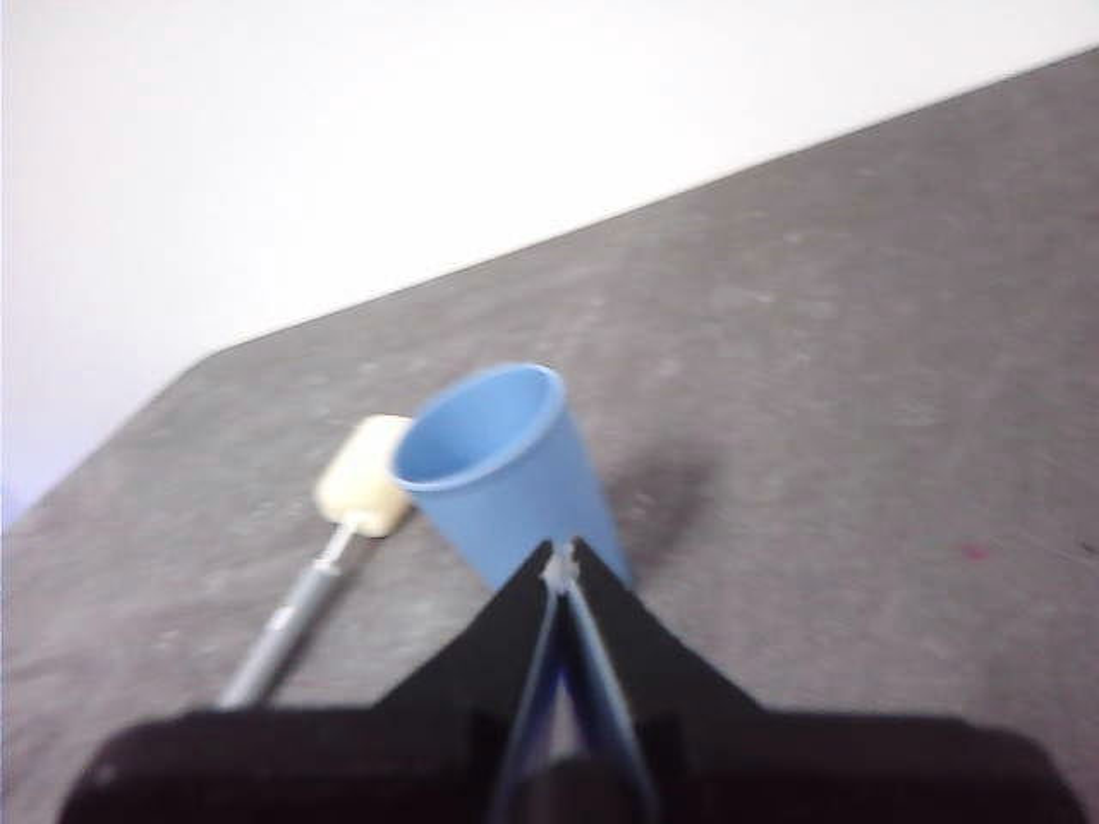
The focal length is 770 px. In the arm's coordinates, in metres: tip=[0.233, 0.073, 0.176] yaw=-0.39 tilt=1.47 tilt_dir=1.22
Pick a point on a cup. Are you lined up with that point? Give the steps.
Cup: pixel (502, 469)
Going straight down, the gripper lands: below the image
Offset right in the image ≈ -0.046 m
Offset up in the image ≈ 0.141 m
Image right, in the arm's axes = (cos(yaw), sin(yaw)) = (cos(-0.39), sin(-0.39)) = (0.925, -0.380)
Image up, in the arm's axes = (-sin(yaw), cos(yaw)) = (0.380, 0.925)
Move = offset right × image right + offset up × image up = -0.046 × (0.925, -0.380) + 0.141 × (0.380, 0.925) = (0.011, 0.148) m
Goal = tip + move = (0.233, 0.073) + (0.011, 0.148) = (0.244, 0.221) m
Length of the move = √(0.011² + 0.148²) = 0.148 m
Lined up (within 0.02 m)? 0.148 ≥ 0.02, so no
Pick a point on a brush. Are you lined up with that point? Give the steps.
Brush: pixel (335, 538)
Going straight down, the gripper lands: below the image
Offset right in the image ≈ -0.205 m
Offset up in the image ≈ 0.284 m
Image right, in the arm's axes = (cos(yaw), sin(yaw)) = (cos(-0.39), sin(-0.39)) = (0.925, -0.380)
Image up, in the arm's axes = (-sin(yaw), cos(yaw)) = (0.380, 0.925)
Move = offset right × image right + offset up × image up = -0.205 × (0.925, -0.380) + 0.284 × (0.380, 0.925) = (-0.082, 0.341) m
Goal = tip + move = (0.233, 0.073) + (-0.082, 0.341) = (0.151, 0.414) m
Length of the move = √((-0.082)² + 0.341²) = 0.351 m
Lined up (within 0.02 m)? 0.351 ≥ 0.02, so no
